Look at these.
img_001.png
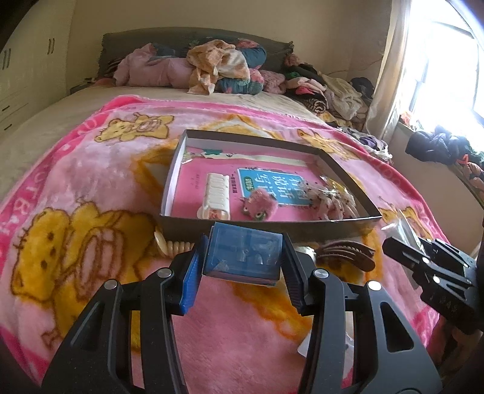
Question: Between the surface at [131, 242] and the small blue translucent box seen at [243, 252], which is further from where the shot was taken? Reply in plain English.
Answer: Comparing how far the small blue translucent box seen at [243, 252] and the surface at [131, 242] are from the camera, the farther is the surface at [131, 242].

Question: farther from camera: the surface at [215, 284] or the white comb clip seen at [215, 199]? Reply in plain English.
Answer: For the surface at [215, 284] versus the white comb clip seen at [215, 199], the deeper object is the white comb clip seen at [215, 199].

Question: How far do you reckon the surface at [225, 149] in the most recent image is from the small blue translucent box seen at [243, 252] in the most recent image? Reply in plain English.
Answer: The distance from the surface at [225, 149] in the most recent image to the small blue translucent box seen at [243, 252] in the most recent image is 29 cm.

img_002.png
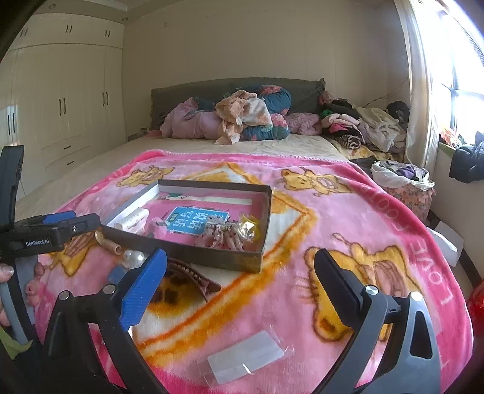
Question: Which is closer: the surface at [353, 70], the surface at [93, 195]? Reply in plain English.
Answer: Of the surface at [353, 70] and the surface at [93, 195], the lower depth value goes to the surface at [93, 195].

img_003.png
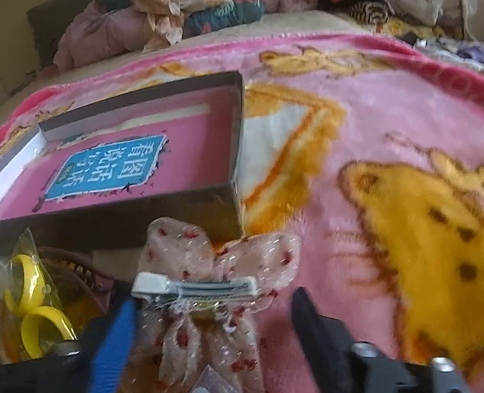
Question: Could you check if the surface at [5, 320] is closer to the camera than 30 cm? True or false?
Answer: True

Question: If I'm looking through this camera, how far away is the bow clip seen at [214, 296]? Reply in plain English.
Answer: The bow clip seen at [214, 296] appears at a camera distance of 10 cm.

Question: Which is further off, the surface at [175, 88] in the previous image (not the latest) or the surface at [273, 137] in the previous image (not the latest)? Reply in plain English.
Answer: Between the surface at [175, 88] in the previous image (not the latest) and the surface at [273, 137] in the previous image (not the latest), the more distant from the lens is the surface at [175, 88] in the previous image (not the latest).

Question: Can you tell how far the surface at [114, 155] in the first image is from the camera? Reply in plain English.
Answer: The photo places the surface at [114, 155] in the first image at a depth of 28 cm.

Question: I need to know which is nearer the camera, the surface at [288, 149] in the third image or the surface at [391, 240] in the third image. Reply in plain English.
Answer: In the comparison between the surface at [288, 149] in the third image and the surface at [391, 240] in the third image, the closer to the camera is the surface at [391, 240] in the third image.

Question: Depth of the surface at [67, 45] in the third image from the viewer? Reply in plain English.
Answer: The depth of the surface at [67, 45] in the third image is 124 cm.

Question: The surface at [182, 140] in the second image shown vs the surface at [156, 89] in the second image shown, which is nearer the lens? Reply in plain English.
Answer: Of the surface at [182, 140] in the second image shown and the surface at [156, 89] in the second image shown, nearest the camera position is the surface at [182, 140] in the second image shown.

